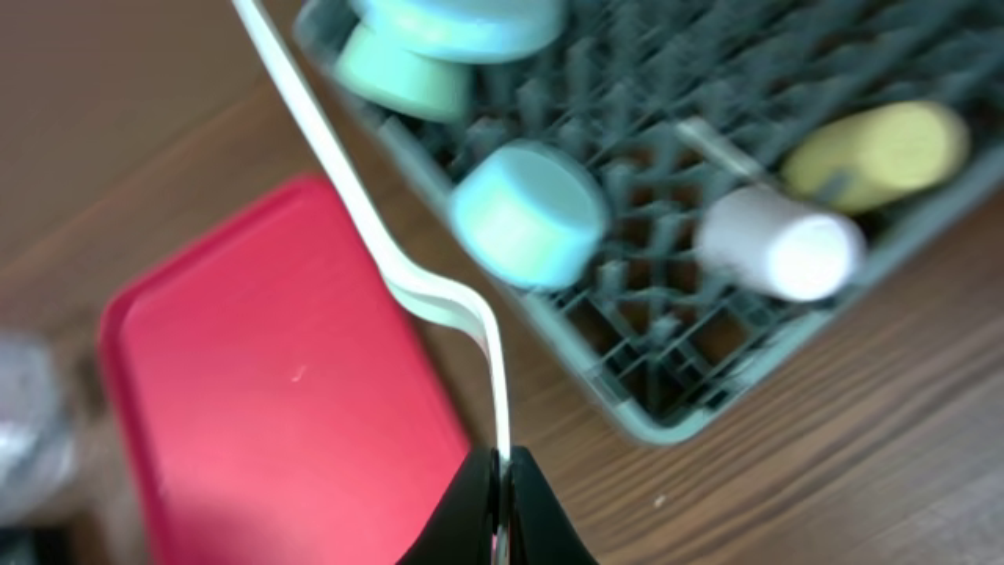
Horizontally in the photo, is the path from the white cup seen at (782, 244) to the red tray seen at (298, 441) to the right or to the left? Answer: left
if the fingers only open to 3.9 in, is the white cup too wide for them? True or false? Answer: false
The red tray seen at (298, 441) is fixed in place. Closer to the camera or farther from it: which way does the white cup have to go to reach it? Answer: farther
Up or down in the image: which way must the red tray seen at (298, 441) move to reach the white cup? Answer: up
